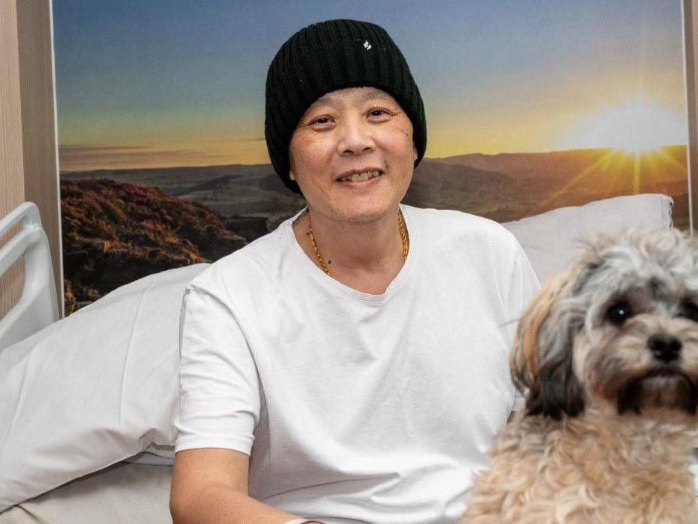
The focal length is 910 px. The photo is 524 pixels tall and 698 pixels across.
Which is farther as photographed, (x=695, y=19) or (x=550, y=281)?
(x=695, y=19)

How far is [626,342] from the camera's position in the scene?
46.7 inches

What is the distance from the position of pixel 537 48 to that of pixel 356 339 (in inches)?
67.7

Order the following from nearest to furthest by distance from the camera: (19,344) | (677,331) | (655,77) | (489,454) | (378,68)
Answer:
(677,331), (489,454), (378,68), (19,344), (655,77)

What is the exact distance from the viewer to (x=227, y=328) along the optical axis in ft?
5.89

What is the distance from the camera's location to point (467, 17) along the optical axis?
322 cm

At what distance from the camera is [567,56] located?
3.16 m

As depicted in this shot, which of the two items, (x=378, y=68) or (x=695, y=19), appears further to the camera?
(x=695, y=19)

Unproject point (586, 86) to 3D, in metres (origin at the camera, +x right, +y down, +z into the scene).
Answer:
(0.83, -0.62, 3.15)

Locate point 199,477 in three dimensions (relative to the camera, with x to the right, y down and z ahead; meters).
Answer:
(-0.26, 0.38, 1.61)

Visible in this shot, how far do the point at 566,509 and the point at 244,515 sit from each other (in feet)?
1.69

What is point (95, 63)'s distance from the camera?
3.33m

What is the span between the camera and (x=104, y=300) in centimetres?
281

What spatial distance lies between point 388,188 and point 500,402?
1.66 feet

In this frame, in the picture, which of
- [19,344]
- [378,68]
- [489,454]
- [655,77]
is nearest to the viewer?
[489,454]

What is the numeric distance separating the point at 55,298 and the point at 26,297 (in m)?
0.16

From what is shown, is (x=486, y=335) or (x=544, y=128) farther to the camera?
(x=544, y=128)

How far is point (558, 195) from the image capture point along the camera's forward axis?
125 inches

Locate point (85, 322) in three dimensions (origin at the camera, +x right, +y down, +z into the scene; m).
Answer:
(-0.75, 0.17, 2.62)

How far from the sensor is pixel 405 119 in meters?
1.93

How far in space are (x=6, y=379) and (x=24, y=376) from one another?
5cm

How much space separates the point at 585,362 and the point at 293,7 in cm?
238

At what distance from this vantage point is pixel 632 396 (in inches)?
47.8
